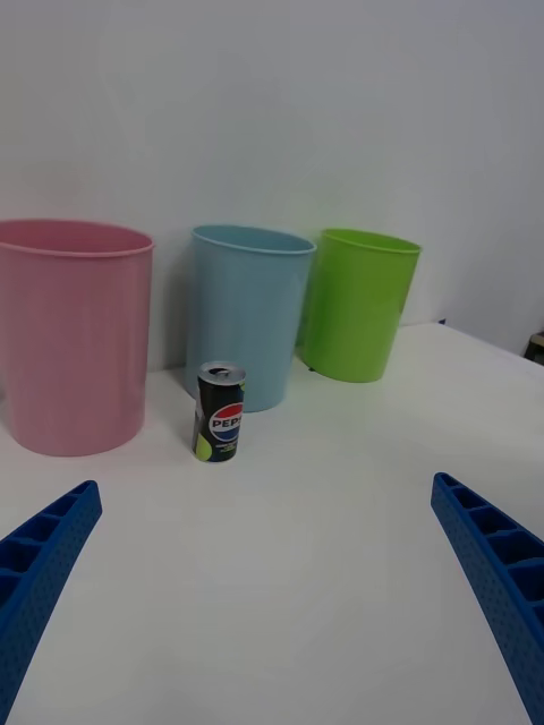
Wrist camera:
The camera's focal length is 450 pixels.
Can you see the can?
yes

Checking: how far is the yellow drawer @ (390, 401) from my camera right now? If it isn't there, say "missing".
missing

